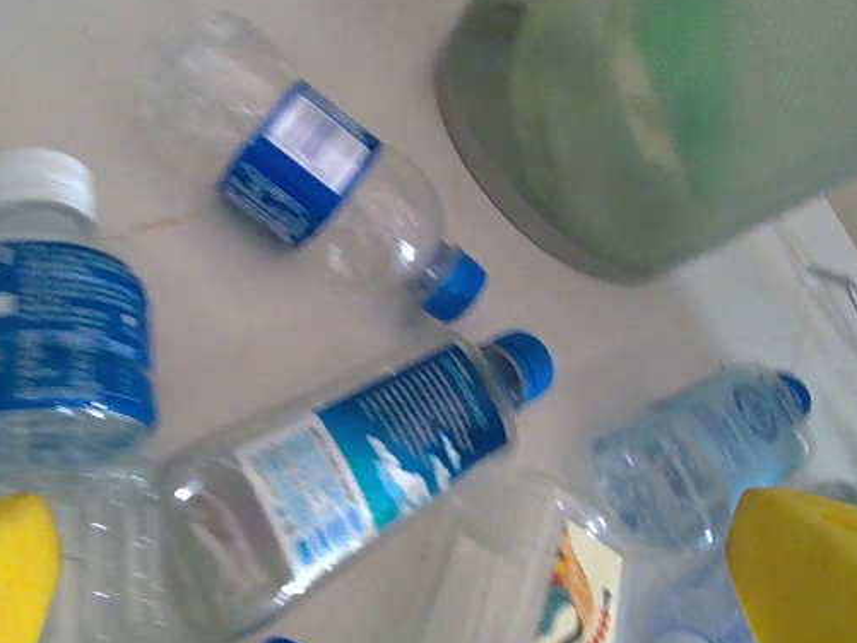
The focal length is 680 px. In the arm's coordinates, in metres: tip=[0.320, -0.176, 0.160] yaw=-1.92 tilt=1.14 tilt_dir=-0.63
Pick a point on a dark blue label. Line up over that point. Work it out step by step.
Dark blue label: pixel (303, 166)
Going straight down, the gripper lands at: (181, 622)
Gap right in the image: about 0.016 m
Gap up in the image: about 0.152 m
Image right, in the arm's axes = (cos(yaw), sin(yaw)) = (cos(-1.92), sin(-1.92)) = (-0.342, -0.940)
Image up, in the arm's axes = (-sin(yaw), cos(yaw)) = (0.940, -0.342)
Move = gap right * image right + gap up * image up = 0.016 * (-0.342, -0.940) + 0.152 * (0.940, -0.342) = (0.137, -0.067) m
Goal = tip + move = (0.320, -0.176) + (0.137, -0.067) = (0.457, -0.243) m
Distance to move = sqrt(0.137^2 + (-0.067)^2) = 0.153 m
Lined up before moving (within 0.02 m)? 0.153 >= 0.02, so no
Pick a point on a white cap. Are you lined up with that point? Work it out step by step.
White cap: pixel (41, 183)
Going straight down, the gripper lands at: (181, 622)
Gap right in the image: about -0.063 m
Gap up in the image: about 0.111 m
Image right, in the arm's axes = (cos(yaw), sin(yaw)) = (cos(-1.92), sin(-1.92)) = (-0.342, -0.940)
Image up, in the arm's axes = (-sin(yaw), cos(yaw)) = (0.940, -0.342)
Move = gap right * image right + gap up * image up = -0.063 * (-0.342, -0.940) + 0.111 * (0.940, -0.342) = (0.126, 0.021) m
Goal = tip + move = (0.320, -0.176) + (0.126, 0.021) = (0.446, -0.155) m
Distance to move = sqrt(0.126^2 + 0.021^2) = 0.128 m
Lined up (within 0.02 m)? 0.128 >= 0.02, so no
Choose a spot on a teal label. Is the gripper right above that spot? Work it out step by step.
Teal label: pixel (346, 474)
Going straight down, the gripper lands at: (181, 622)
Gap right in the image: about 0.039 m
Gap up in the image: about 0.041 m
Image right, in the arm's axes = (cos(yaw), sin(yaw)) = (cos(-1.92), sin(-1.92)) = (-0.342, -0.940)
Image up, in the arm's axes = (-sin(yaw), cos(yaw)) = (0.940, -0.342)
Move = gap right * image right + gap up * image up = 0.039 * (-0.342, -0.940) + 0.041 * (0.940, -0.342) = (0.025, -0.051) m
Goal = tip + move = (0.320, -0.176) + (0.025, -0.051) = (0.345, -0.227) m
Distance to move = sqrt(0.025^2 + (-0.051)^2) = 0.057 m
Lined up (within 0.02 m)? 0.057 >= 0.02, so no
